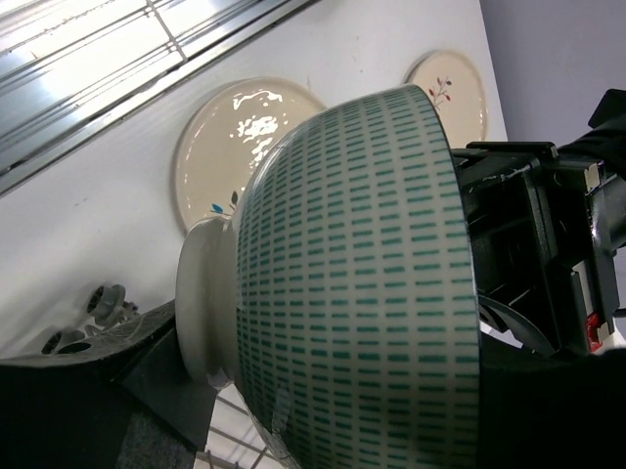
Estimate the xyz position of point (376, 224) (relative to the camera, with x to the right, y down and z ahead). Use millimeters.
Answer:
(10, -1, 68)

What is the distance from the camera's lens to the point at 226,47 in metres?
0.36

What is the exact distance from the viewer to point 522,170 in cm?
14.9

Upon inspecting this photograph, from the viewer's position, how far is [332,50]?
17.04 inches

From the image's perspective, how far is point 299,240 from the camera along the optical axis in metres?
0.07

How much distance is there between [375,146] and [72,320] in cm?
34.4

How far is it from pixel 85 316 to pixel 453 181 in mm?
354

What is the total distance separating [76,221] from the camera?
12.27 inches

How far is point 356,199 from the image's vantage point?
0.233ft

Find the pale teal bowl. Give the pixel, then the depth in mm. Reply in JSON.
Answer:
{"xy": [351, 265], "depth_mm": 67}

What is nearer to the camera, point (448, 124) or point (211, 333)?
point (211, 333)

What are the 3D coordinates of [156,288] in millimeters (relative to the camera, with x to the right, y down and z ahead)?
(-155, 53, 361)

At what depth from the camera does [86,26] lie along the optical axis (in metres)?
0.29

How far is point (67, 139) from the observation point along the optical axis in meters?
0.30

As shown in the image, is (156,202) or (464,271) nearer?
(464,271)

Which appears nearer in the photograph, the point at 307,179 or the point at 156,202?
the point at 307,179

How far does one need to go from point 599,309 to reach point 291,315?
0.16 m

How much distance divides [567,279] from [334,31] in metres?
0.38
